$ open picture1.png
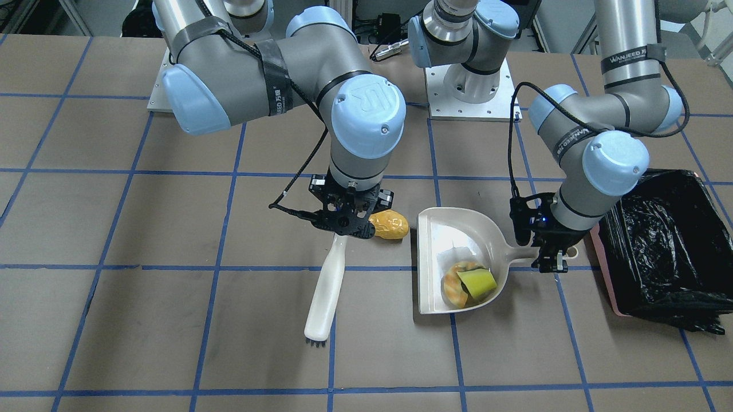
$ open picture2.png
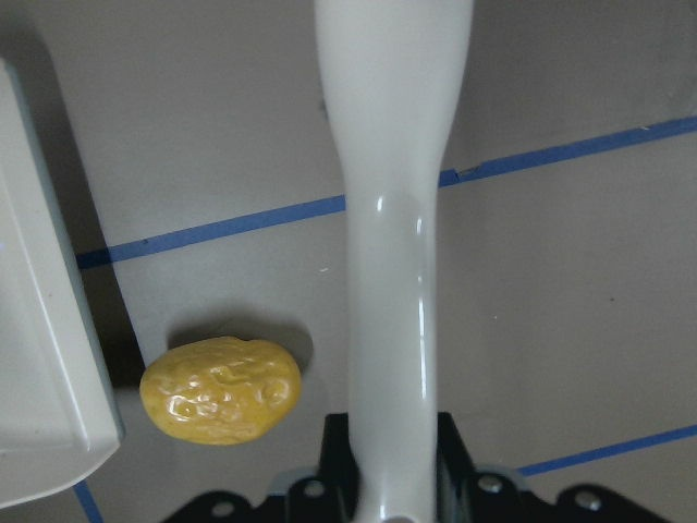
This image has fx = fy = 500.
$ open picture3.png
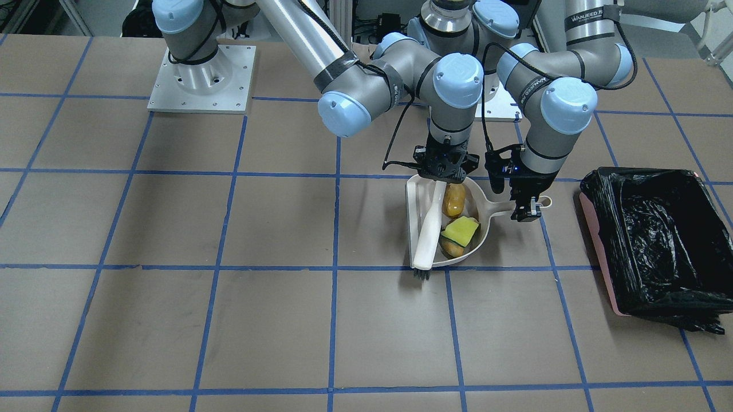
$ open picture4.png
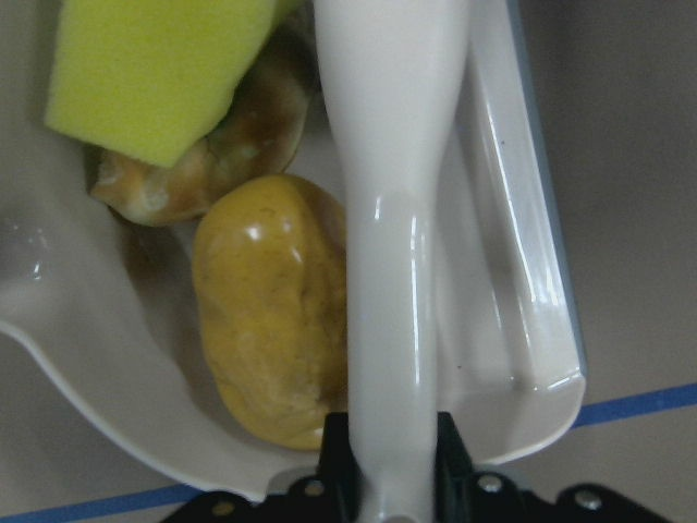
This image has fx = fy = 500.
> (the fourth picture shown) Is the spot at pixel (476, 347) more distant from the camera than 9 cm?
yes
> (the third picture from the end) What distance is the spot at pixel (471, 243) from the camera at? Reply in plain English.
I'd estimate 33 cm.
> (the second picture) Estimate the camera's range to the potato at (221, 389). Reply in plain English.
Maybe 29 cm.
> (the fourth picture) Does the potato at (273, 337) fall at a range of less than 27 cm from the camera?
yes
